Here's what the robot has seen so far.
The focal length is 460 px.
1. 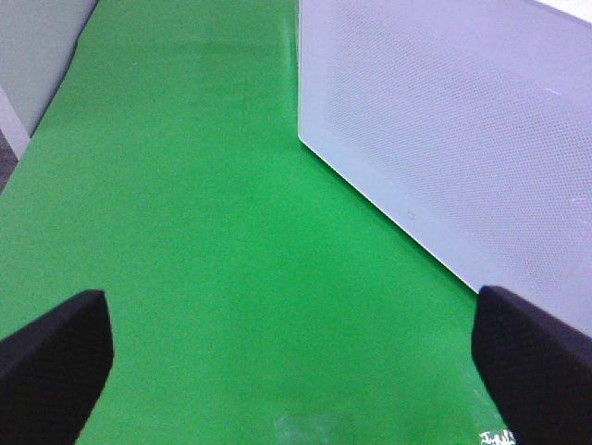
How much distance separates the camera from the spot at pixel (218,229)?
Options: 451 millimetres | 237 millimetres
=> 451 millimetres
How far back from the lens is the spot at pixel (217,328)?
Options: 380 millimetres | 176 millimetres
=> 380 millimetres
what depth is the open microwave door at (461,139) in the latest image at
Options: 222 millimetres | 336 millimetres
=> 336 millimetres
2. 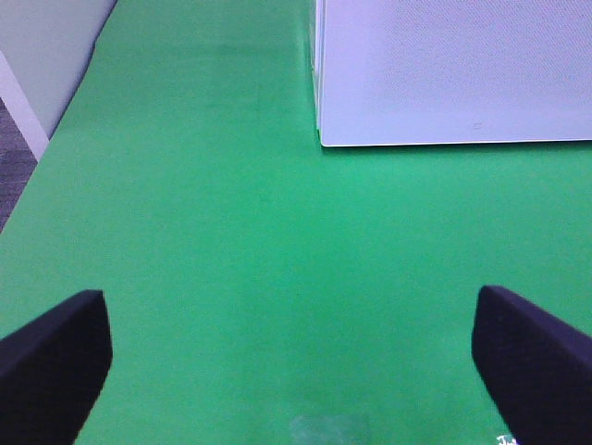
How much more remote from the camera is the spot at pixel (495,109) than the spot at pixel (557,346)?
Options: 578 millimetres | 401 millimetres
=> 401 millimetres
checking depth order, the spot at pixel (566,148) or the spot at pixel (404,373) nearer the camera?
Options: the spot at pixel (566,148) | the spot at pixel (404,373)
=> the spot at pixel (404,373)
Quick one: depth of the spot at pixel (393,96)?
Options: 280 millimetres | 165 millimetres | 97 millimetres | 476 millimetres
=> 476 millimetres
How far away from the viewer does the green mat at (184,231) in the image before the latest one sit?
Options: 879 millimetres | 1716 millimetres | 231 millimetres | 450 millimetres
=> 450 millimetres
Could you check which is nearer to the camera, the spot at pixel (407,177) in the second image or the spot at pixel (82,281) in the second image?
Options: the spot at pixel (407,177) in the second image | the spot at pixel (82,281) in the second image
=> the spot at pixel (82,281) in the second image
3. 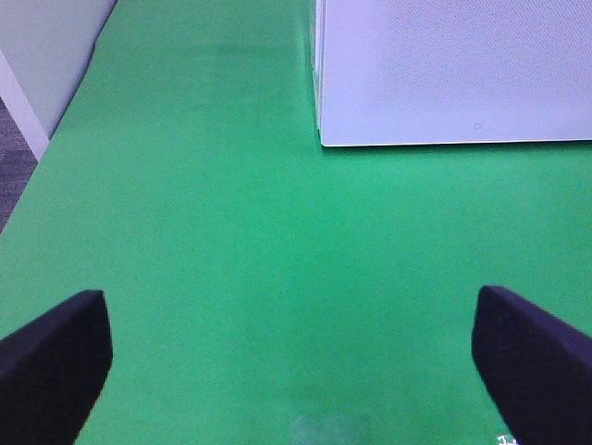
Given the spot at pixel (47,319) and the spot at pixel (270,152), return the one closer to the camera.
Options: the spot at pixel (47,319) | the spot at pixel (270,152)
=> the spot at pixel (47,319)
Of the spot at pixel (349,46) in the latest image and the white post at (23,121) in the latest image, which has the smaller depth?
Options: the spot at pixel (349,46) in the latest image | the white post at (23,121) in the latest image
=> the spot at pixel (349,46) in the latest image
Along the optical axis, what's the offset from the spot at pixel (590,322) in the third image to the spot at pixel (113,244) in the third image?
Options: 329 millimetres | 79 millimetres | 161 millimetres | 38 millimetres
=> 79 millimetres
